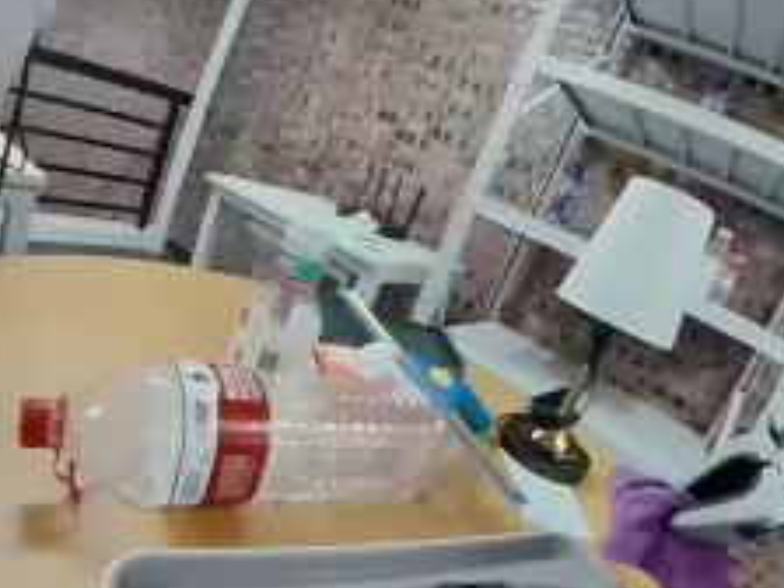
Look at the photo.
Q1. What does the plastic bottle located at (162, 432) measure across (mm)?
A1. 94 millimetres

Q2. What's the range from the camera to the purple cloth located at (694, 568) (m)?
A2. 0.410 metres

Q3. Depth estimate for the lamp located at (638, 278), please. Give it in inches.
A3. 23.2 inches

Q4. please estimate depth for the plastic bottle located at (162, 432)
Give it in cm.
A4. 30.7 centimetres

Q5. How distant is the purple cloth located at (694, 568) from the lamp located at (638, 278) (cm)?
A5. 32.1 centimetres

